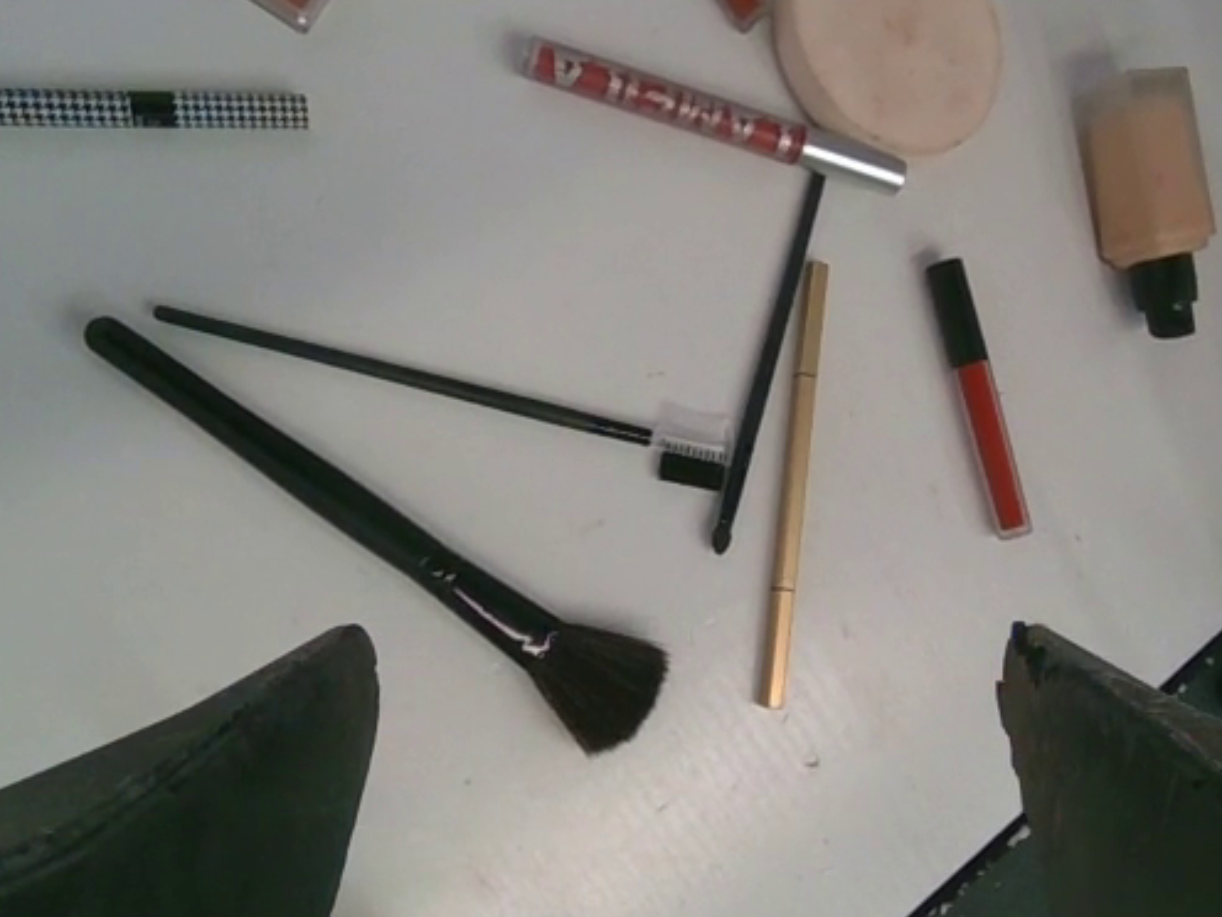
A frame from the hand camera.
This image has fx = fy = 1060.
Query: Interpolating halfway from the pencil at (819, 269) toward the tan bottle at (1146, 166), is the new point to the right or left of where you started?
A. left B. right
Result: B
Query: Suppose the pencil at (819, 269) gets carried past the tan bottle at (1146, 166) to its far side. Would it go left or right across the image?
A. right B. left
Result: A
